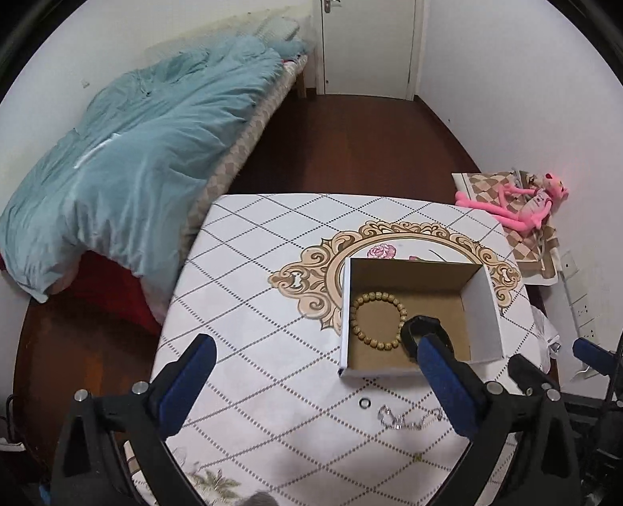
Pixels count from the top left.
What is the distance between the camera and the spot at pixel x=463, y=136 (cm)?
121.1 cm.
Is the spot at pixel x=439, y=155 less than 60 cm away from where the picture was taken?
No.
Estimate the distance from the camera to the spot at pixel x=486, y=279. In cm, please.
23.7 cm.
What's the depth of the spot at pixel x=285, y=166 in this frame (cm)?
124.5 cm.
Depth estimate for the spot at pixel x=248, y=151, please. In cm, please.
62.9 cm.
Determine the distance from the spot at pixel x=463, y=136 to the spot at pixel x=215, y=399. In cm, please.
171.9 cm.
